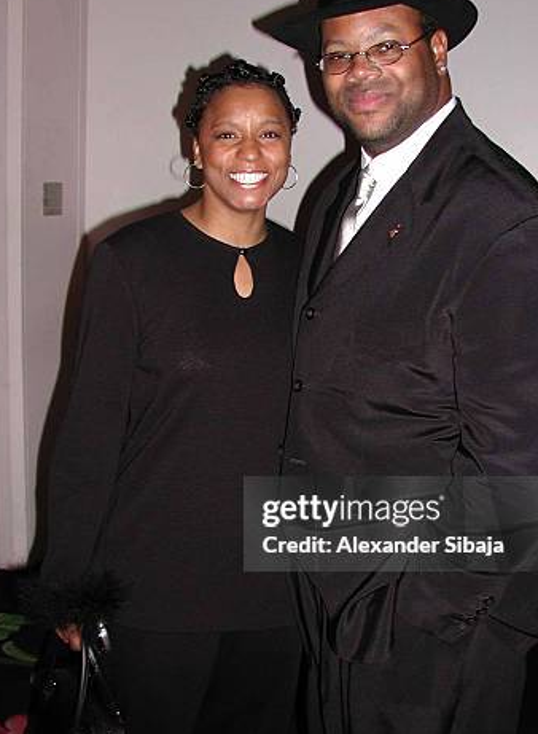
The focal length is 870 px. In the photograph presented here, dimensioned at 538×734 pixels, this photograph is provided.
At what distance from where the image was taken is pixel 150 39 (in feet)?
9.53

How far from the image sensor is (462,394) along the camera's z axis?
46.8 inches

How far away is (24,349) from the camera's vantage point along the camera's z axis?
283cm

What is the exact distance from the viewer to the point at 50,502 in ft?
4.53

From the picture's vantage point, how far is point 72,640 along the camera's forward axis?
1368 millimetres

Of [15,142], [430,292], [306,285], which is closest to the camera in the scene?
[430,292]

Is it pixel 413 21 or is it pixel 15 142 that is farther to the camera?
pixel 15 142

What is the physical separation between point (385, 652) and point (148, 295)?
2.07 feet

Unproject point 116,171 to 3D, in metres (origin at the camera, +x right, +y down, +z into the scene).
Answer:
(-0.53, -0.68, 3.02)

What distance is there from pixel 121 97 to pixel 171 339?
6.21ft

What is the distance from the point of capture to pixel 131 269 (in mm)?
1320

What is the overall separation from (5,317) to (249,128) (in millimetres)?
1663

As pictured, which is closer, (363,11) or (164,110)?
(363,11)

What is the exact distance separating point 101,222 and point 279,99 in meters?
1.77

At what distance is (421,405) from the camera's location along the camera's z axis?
4.03 feet

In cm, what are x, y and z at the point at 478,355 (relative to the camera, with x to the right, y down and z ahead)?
(28, -1, 115)

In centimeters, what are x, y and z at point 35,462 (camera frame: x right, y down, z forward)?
(-79, 32, 295)

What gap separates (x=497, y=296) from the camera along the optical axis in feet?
3.71

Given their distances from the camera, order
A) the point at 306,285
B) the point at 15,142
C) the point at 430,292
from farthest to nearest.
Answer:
1. the point at 15,142
2. the point at 306,285
3. the point at 430,292

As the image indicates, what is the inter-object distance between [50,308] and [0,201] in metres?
0.38

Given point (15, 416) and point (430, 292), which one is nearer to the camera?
point (430, 292)

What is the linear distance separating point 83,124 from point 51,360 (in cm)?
82

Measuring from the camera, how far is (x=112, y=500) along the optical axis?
139 centimetres
